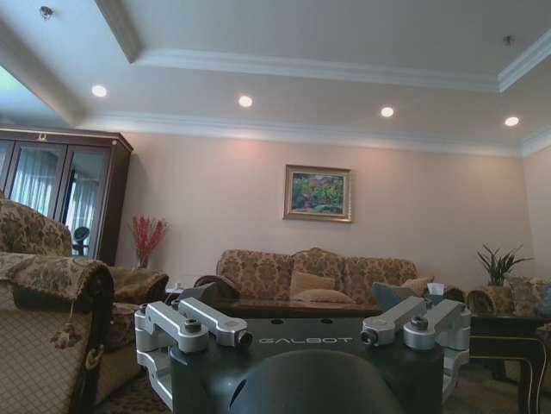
[request] whats closer to the camera pixel (341, 35) or pixel (0, 134)
[reply] Pixel (341, 35)
[request] Pixel (341, 35) and pixel (169, 206): distance? Round it.
[reply] ~8 feet
[request] what depth is pixel (404, 255) at
Round it.
[reply] ~13 feet
[request] From this vantage point, how far off is pixel (360, 74)? Round it.
[reply] ~10 feet
[request] At what distance from the camera does pixel (169, 206) appear? Round it.
[reply] ~12 feet
[request] Need depth of pixel (48, 73) from the camera. Round it.
[reply] ~11 feet
